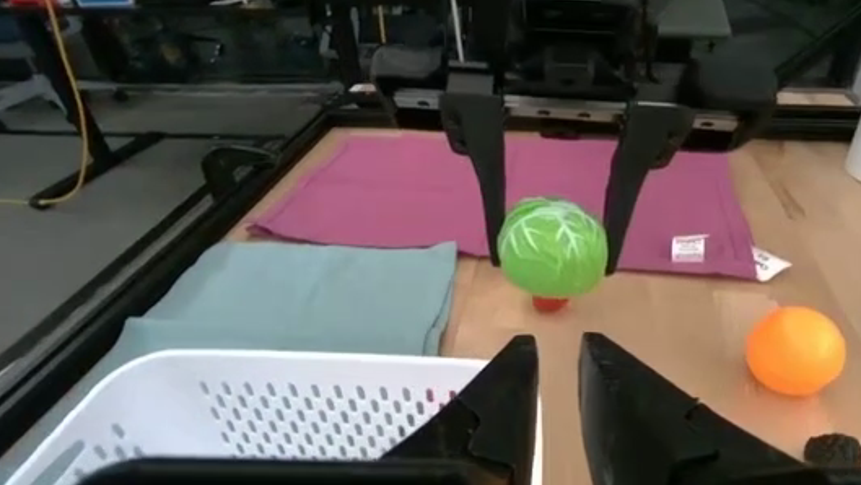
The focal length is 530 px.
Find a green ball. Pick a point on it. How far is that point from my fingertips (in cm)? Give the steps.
Where the fingertips would meet: pixel (560, 357), depth ≈ 11.0 cm
Green ball: pixel (550, 235), depth ≈ 22.2 cm
Forward = object depth - fingertip depth = 22.2 - 11.0 = 11.2 cm
Right of the fingertips ≈ 0.7 cm
Down from the fingertips ≈ -3.2 cm
Distance = sqrt(forward^2 + right^2 + down^2) = sqrt(11.2^2 + 0.7^2 + (-3.2)^2) = 11.7 cm
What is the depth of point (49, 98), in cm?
309.1
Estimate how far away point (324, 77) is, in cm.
336.2
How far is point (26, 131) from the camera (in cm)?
295.8
